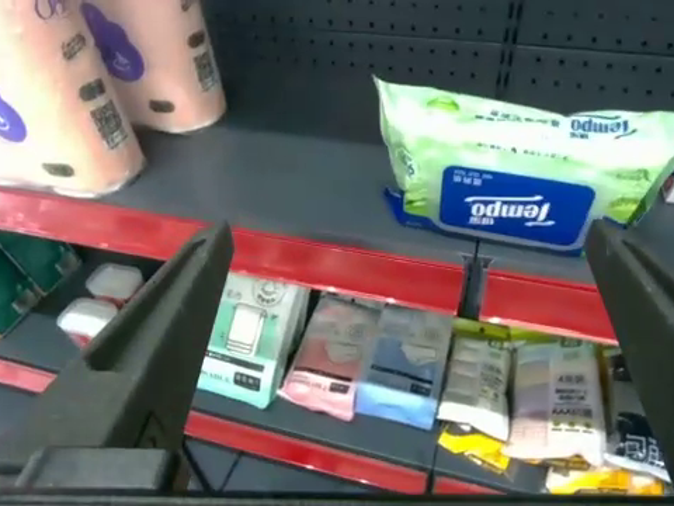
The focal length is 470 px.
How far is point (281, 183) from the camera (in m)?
0.412
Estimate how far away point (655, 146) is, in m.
0.268
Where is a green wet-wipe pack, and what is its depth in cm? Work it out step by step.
Location: (514, 173)
Opposite edges: (531, 245), (546, 111)
Span in pixels = √((546 − 531)² + (245 − 111)²) = 135 px
Real span ≈ 9.1 cm
Depth = focal length × real span ÷ span in pixels = 470 × 9.1 ÷ 135 = 31.7 cm
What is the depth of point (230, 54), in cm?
57.8
